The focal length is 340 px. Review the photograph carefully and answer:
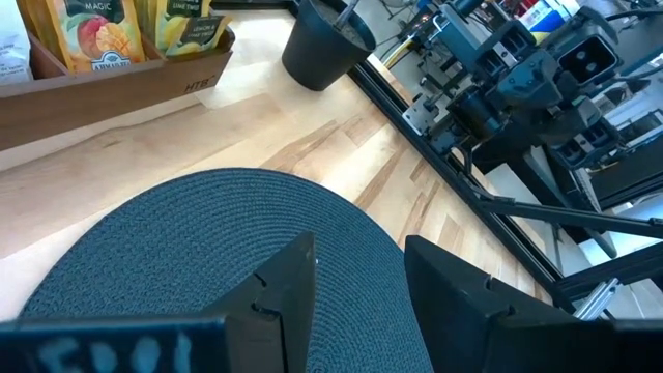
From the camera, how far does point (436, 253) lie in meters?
0.09

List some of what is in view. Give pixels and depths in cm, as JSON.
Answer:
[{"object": "tray", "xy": [114, 95], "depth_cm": 25.5}, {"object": "tea", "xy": [95, 30], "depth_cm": 23.7}]

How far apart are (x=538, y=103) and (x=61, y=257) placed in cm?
43.1

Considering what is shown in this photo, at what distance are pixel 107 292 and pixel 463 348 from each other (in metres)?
0.22

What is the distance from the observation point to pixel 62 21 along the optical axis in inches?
8.67

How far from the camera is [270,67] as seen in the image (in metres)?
0.46

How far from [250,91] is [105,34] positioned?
0.17 metres

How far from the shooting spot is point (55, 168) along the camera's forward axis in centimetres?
22.6

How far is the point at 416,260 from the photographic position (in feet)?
0.31

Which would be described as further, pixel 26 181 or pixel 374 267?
pixel 374 267

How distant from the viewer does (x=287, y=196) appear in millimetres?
345

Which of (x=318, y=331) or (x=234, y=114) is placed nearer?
(x=318, y=331)

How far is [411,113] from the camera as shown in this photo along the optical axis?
2.034ft

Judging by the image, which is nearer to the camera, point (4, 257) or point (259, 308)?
point (259, 308)

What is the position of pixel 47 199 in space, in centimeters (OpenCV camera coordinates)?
(-18.5, 0.6, 21.3)

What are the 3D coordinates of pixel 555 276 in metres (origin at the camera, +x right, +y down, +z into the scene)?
(0.417, 0.163, 0.626)

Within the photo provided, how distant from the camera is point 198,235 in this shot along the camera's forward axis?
0.859ft

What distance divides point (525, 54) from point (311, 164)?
274 mm
